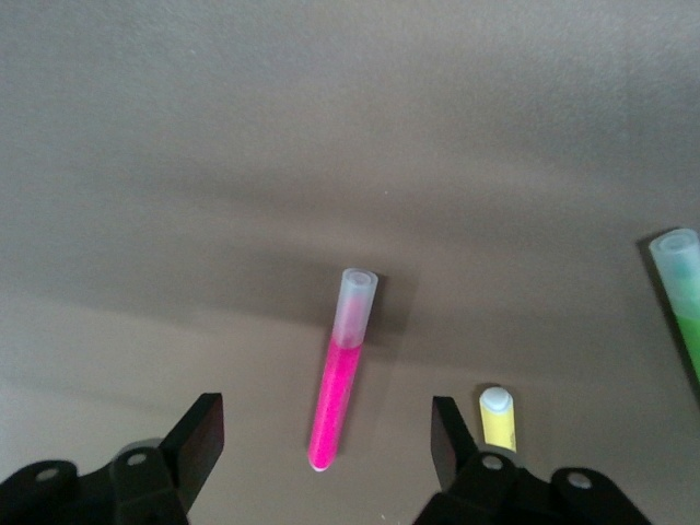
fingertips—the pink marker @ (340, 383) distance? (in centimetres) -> It's 4.8 cm.
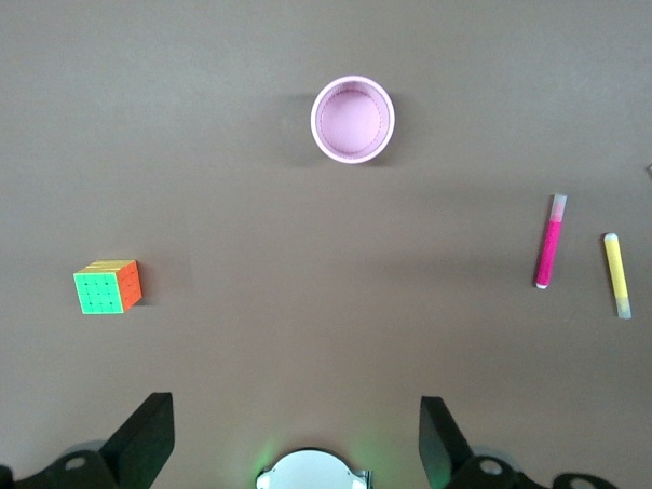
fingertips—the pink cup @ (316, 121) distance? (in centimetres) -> It's 37.1 cm.
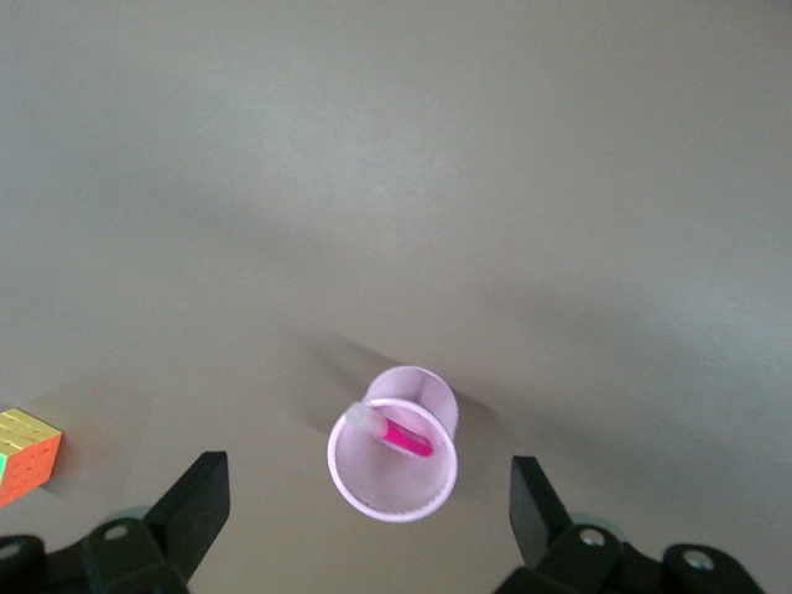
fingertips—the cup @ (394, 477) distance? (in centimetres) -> It's 23.1 cm.
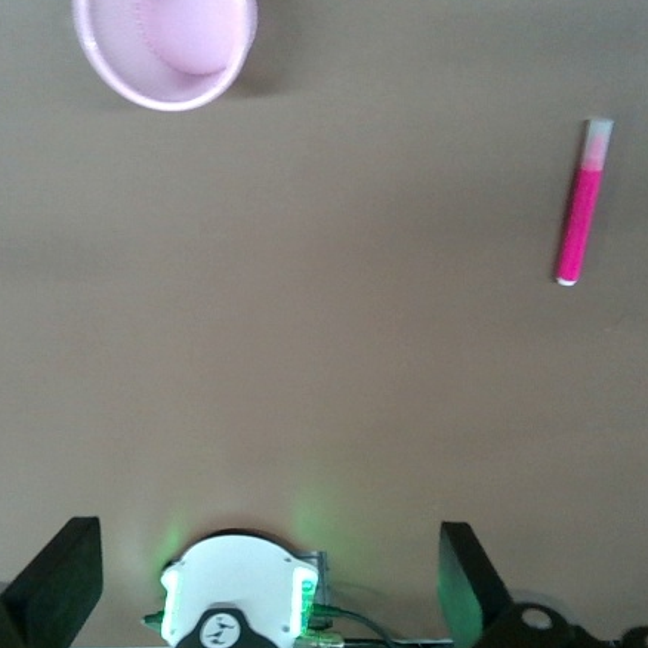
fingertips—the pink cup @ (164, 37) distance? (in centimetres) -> It's 35.2 cm.
